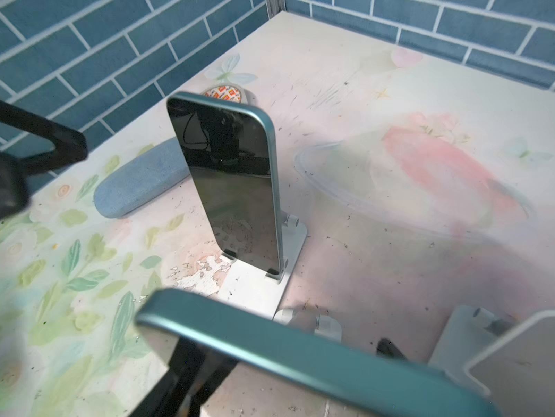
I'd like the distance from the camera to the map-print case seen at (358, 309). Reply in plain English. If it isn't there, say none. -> none
Point to a white phone stand. If it isn't there, say none. -> (259, 288)
